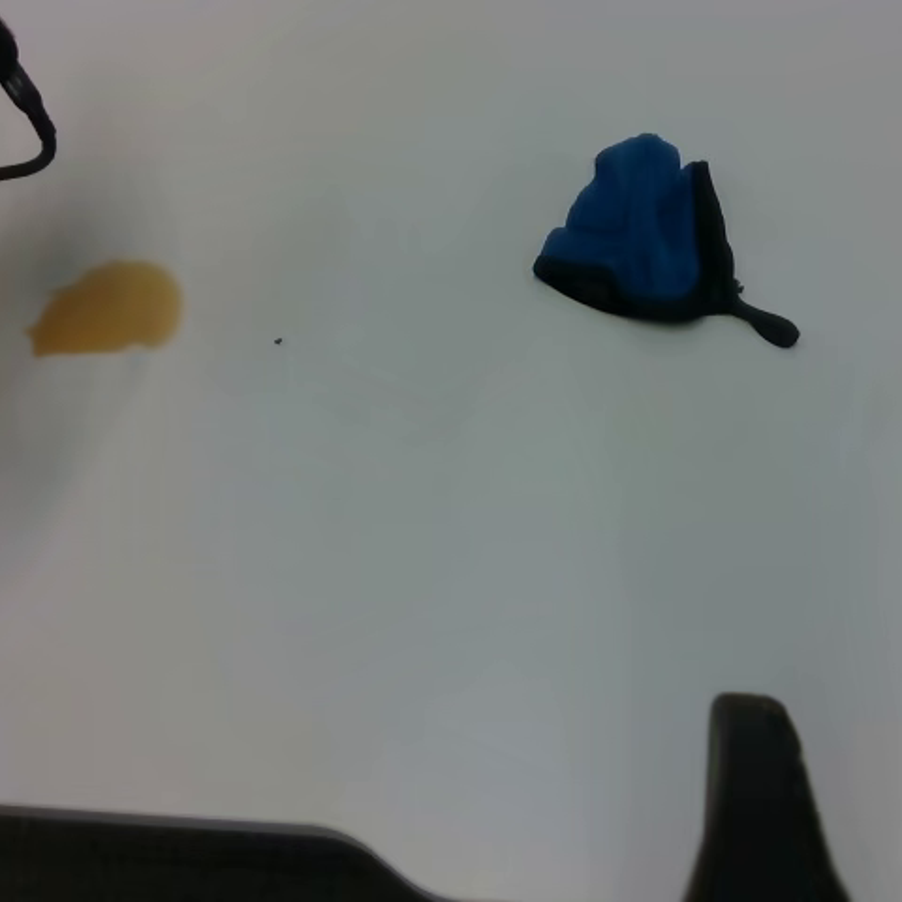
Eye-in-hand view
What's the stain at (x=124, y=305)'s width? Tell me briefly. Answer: Somewhere near 72 millimeters.
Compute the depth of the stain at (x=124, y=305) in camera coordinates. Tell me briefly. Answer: Depth: 612 millimeters.
